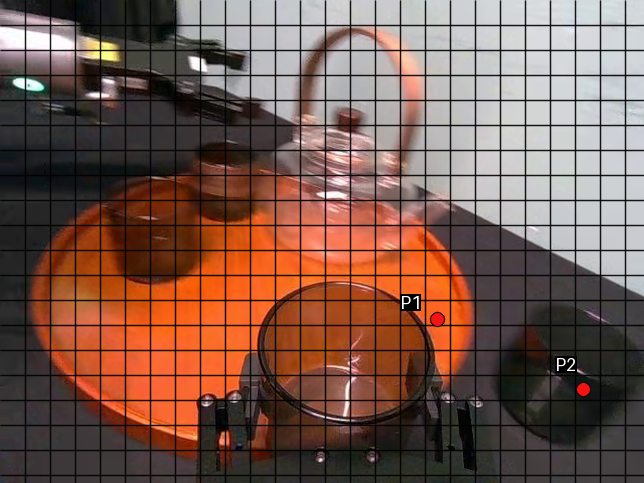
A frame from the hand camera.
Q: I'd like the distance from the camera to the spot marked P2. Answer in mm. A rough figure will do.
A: 225 mm
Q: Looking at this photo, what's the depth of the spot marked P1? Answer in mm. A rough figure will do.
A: 318 mm
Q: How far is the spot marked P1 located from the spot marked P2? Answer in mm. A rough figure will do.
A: 112 mm
